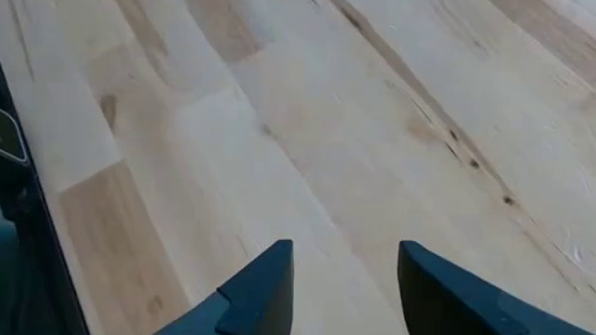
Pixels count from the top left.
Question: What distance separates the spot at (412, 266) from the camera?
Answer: 89 mm

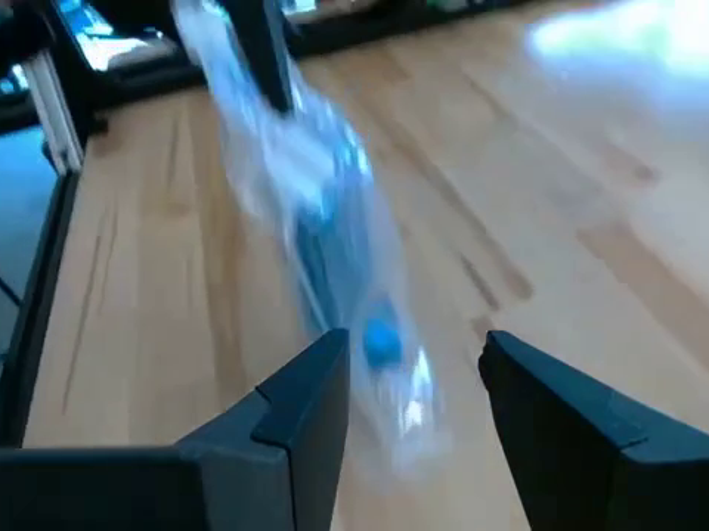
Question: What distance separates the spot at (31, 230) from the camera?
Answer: 391 mm

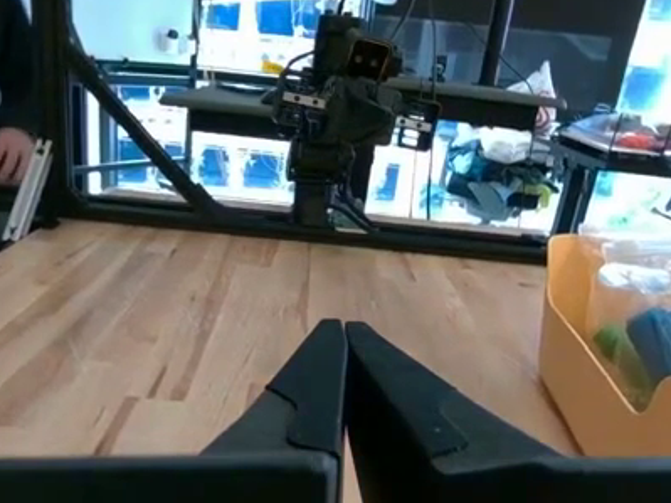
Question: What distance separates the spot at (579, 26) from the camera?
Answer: 2789 mm

